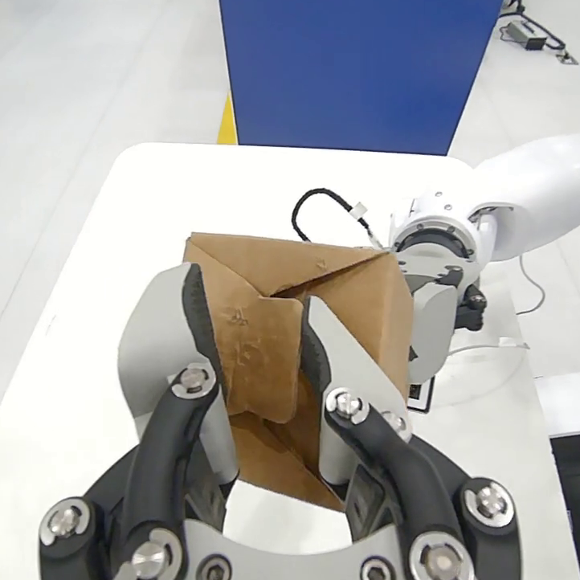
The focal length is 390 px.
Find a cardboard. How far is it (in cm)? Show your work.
Pixel: (256, 280)
Edge pixels: (282, 493), (301, 242)
Apparent size = √((301 - 282)² + (493 - 242)²) = 252 px
True size ≈ 9.2 cm
Depth = focal length × true size / apparent size = 390 × 9.2 / 252 = 14.2 cm
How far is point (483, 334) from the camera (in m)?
0.46
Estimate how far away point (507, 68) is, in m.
2.14
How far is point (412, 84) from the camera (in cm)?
95.9
